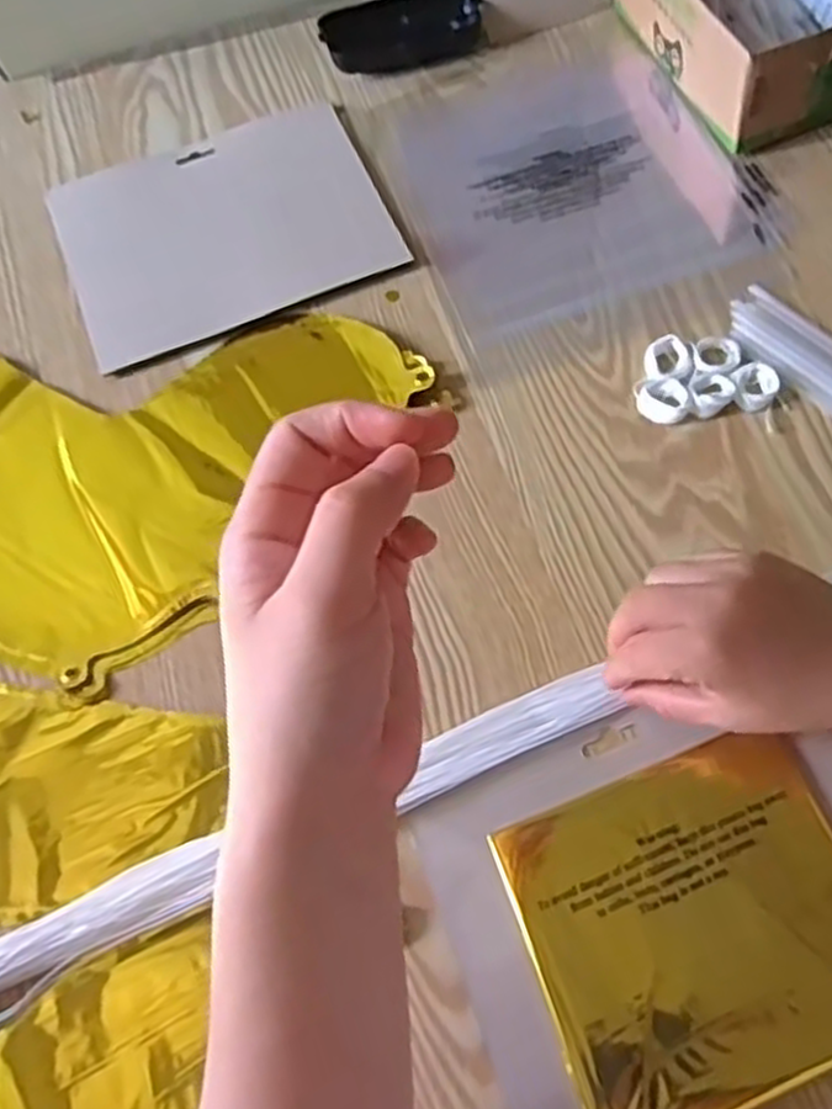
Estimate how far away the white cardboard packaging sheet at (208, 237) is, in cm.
57.3
